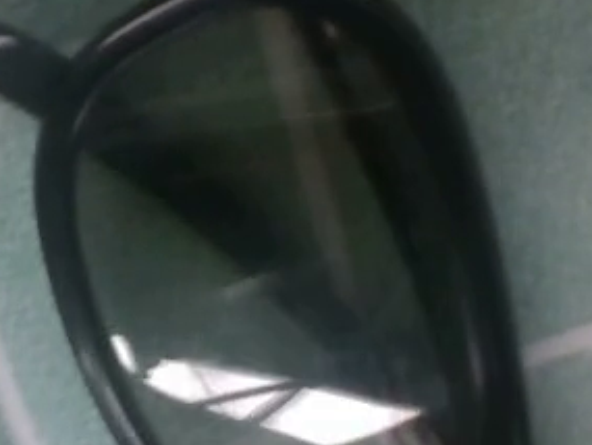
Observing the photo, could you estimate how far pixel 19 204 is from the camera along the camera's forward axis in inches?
5.30

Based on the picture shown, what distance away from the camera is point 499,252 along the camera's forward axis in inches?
5.61

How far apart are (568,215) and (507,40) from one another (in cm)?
2.1

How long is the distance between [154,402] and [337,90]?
40 millimetres

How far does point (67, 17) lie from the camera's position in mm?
131

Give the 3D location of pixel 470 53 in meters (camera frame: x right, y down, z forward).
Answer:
(0.018, -0.018, 0.139)

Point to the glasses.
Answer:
[275, 277]

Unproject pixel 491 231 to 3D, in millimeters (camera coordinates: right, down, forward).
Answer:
(21, 1, 141)

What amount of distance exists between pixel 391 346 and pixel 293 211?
1.9 cm

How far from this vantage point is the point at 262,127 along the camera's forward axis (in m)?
0.134

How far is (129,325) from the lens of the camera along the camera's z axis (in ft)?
0.451

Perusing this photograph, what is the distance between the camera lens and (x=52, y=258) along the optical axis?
5.27 inches

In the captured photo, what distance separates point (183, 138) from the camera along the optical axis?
0.133 metres

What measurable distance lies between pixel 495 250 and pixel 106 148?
44mm

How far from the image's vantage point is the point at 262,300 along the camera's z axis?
138mm
